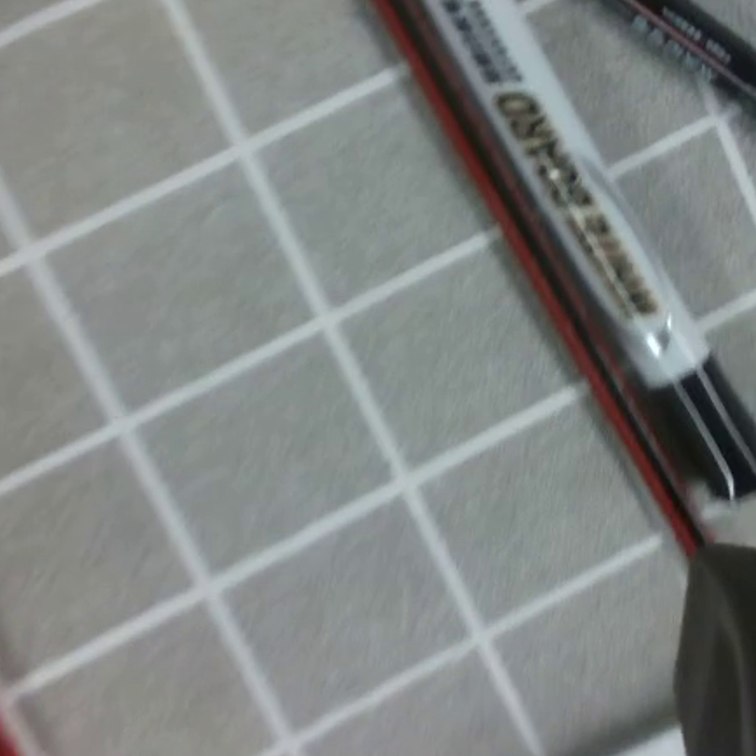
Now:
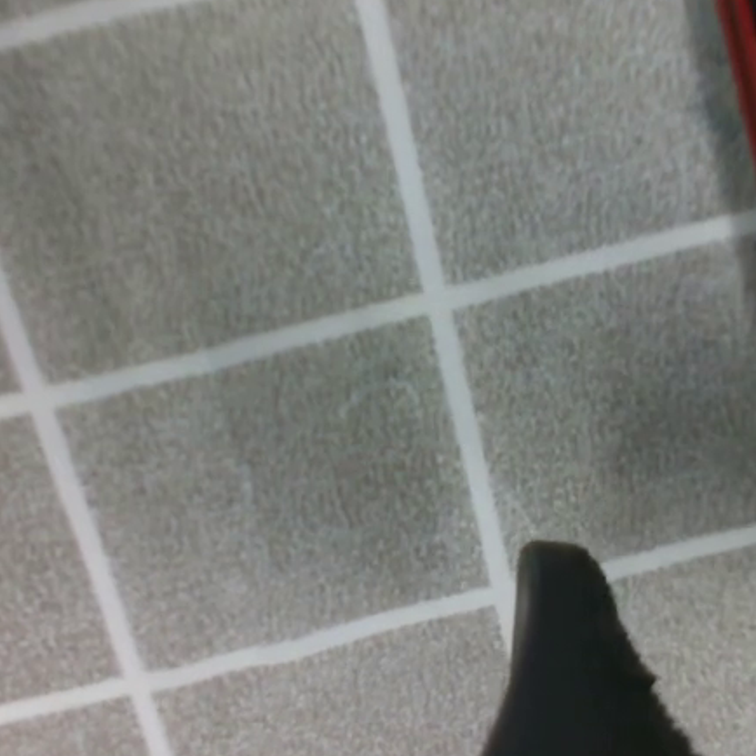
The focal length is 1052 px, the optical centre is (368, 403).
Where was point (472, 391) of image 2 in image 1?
[279, 193]
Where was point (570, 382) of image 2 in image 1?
[331, 177]
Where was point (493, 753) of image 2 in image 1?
on the gripper
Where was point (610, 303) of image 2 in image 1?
[340, 129]
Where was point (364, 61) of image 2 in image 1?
[175, 26]
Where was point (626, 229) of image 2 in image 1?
[336, 86]
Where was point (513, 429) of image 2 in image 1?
[307, 210]
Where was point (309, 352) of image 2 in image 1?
[183, 190]
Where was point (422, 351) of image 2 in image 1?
[245, 176]
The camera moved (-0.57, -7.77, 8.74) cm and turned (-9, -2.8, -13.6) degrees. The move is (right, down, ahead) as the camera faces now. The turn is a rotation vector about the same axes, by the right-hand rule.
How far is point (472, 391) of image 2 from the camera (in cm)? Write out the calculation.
Match in image 1: (279, 193)
Lens distortion: small
With the camera's turn undone = (279, 193) rotated by (9, 2.8, 13.6) degrees = (402, 6)
Parallax in y = 6 − 391 = -385 px
Pixels from centre = 6 − 403 = -397 px
Depth = (focal length × move down − pixels from centre × move ahead) / parallax = (1052 × (-7.77) − (-397) × 8.74) / (-385) = (-8174.04 − (-3469.78)) / (-385) = -4704.26 / (-385) = 12.2 cm
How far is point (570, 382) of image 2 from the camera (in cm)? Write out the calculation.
Match in image 1: (331, 177)
Lens distortion: small
With the camera's turn undone = (331, 177) rotated by (9, 2.8, 13.6) degrees = (459, 2)
Parallax in y = 2 − 382 = -380 px
Pixels from centre = 2 − 403 = -401 px
Depth = (focal length × move down − pixels from centre × move ahead) / parallax = (1052 × (-7.77) − (-401) × 8.74) / (-380) = (-8174.04 − (-3504.74)) / (-380) = -4669.3 / (-380) = 12.3 cm
